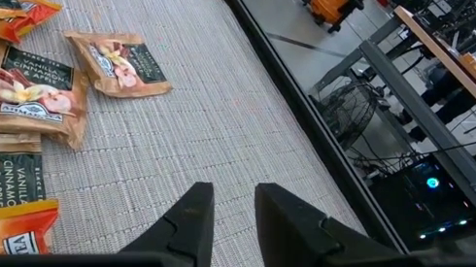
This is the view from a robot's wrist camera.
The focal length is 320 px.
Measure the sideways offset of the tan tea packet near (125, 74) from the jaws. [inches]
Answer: Left: 2.9 inches
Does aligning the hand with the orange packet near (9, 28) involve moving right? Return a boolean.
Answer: False
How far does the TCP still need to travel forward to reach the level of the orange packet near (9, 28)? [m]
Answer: Around 0.122 metres
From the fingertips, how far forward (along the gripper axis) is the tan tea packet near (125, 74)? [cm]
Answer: Around 15.9 centimetres
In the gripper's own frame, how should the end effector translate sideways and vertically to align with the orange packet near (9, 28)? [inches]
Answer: Left: 5.5 inches and up: 2.0 inches
